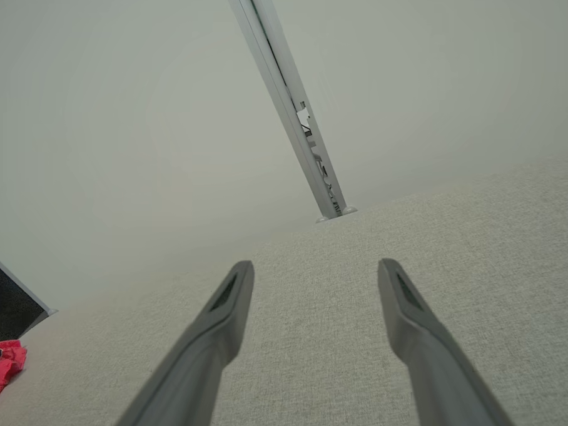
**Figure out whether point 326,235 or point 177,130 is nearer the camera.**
point 326,235

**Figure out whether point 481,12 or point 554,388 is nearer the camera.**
point 554,388

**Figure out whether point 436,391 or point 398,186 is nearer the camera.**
point 436,391

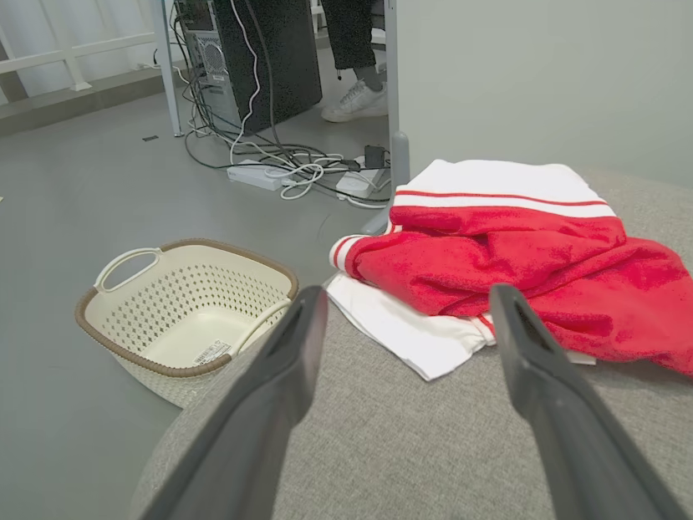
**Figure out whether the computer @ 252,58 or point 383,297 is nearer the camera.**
point 383,297

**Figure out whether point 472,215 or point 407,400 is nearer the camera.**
point 407,400

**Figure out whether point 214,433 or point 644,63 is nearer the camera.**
point 214,433

